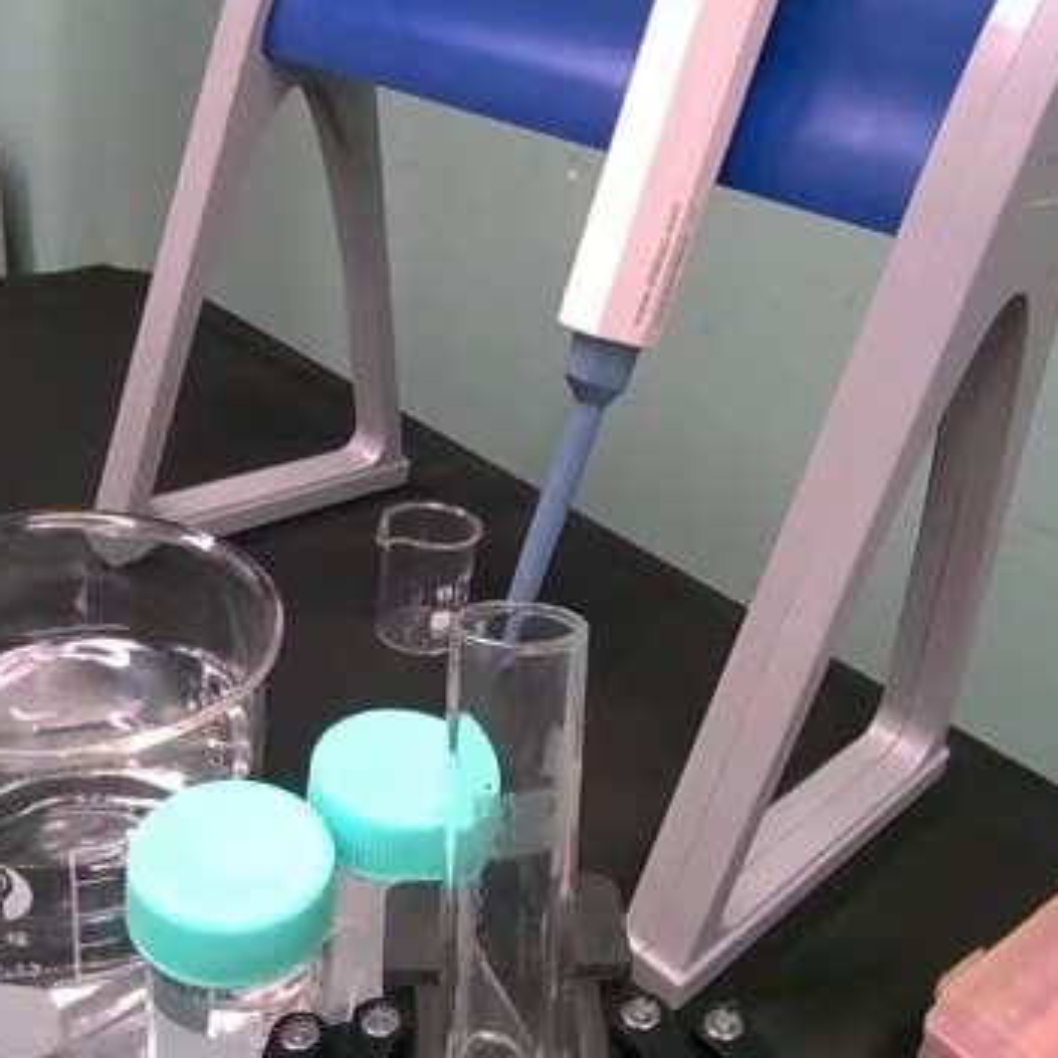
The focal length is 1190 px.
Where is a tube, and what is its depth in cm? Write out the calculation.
Position in the image: (516, 673)
Opposite edges: (446, 878), (572, 883)
Span in the image = √((572 - 446)² + (883 - 878)²) = 126 px
True span ≈ 1.6 cm
Depth = focal length · true span / span in the image = 1190 · 1.6 / 126 = 15.1 cm
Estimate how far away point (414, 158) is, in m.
1.01
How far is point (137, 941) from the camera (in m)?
0.18
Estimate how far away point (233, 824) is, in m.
0.19
